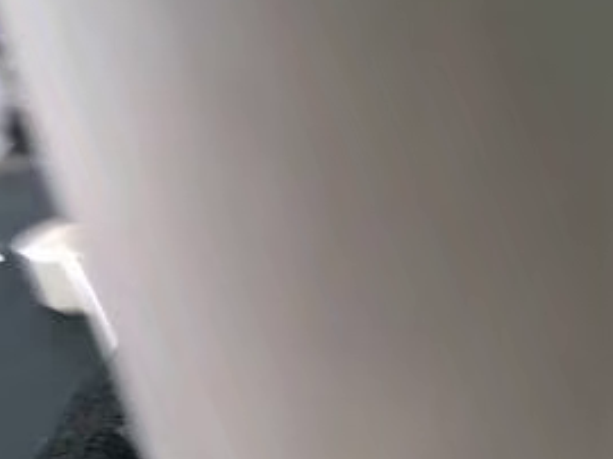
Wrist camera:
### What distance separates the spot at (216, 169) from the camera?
2.2 in

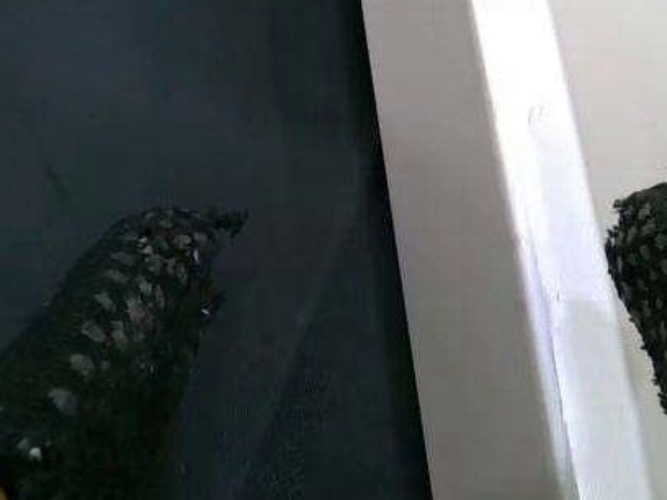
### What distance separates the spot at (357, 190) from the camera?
6.2 in

